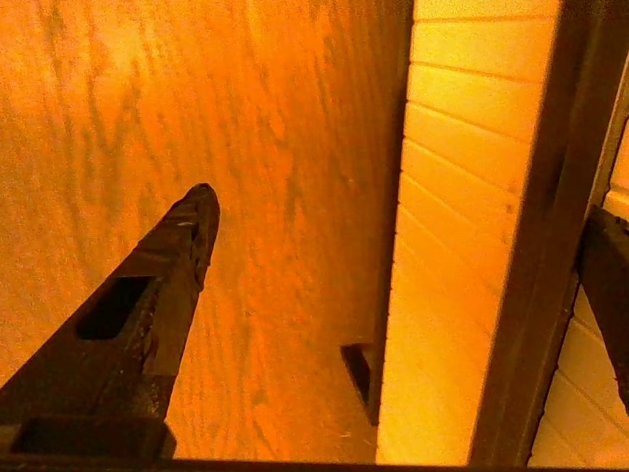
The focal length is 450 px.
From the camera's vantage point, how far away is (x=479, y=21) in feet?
0.581

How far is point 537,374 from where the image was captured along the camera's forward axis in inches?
5.86

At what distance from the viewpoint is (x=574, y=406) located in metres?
0.141

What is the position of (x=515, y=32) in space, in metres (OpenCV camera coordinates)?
(0.073, -0.074, 0.155)

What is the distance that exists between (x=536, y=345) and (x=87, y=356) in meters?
0.134

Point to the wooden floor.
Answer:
[77,122]

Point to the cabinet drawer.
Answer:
[458,190]

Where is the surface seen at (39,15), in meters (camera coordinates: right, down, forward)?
(-0.186, -0.150, 0.316)

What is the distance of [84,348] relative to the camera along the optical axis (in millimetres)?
73

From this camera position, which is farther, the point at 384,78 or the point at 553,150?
the point at 384,78

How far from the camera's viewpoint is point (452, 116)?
0.678 feet

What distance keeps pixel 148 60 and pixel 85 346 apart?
1.055ft

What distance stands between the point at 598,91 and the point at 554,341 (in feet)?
0.259

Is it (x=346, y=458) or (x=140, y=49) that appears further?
(x=346, y=458)

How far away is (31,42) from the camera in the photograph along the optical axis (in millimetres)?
320

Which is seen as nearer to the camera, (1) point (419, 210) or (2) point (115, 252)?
(1) point (419, 210)

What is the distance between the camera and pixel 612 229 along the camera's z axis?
10.6 centimetres

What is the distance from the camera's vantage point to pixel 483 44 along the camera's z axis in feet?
0.575
